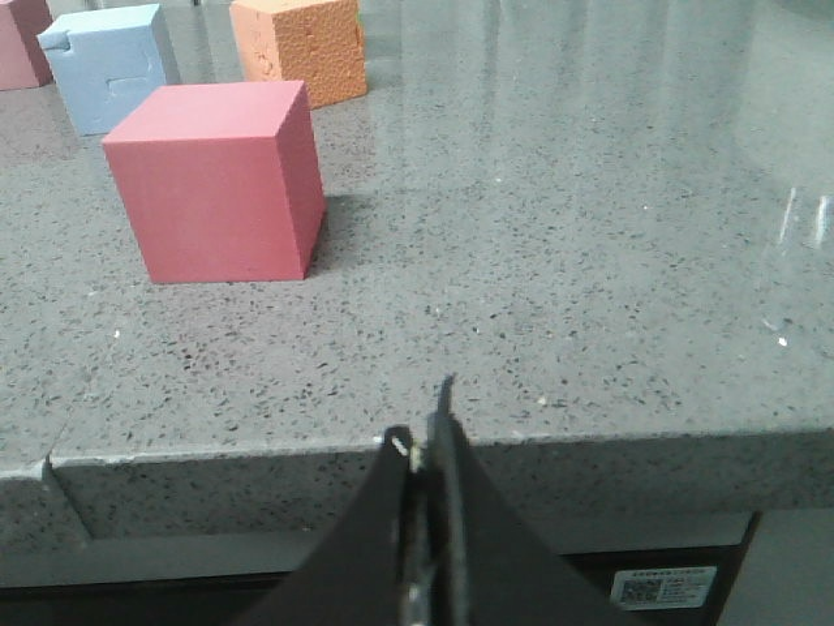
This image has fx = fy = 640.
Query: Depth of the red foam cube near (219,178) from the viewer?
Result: About 9.0 inches
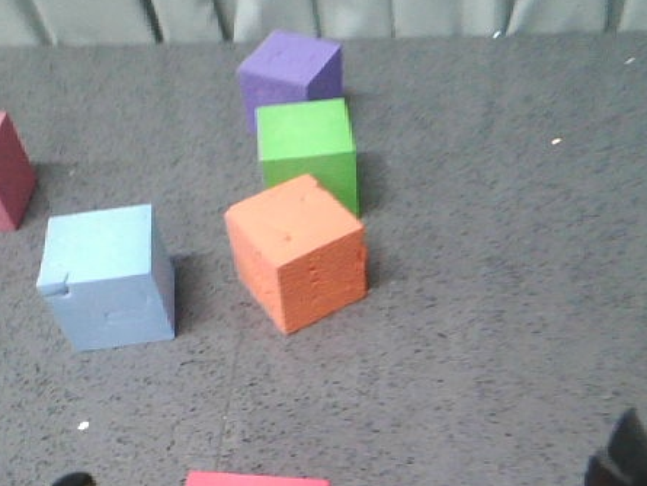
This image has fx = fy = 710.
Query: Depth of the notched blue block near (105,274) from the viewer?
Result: About 15.8 inches
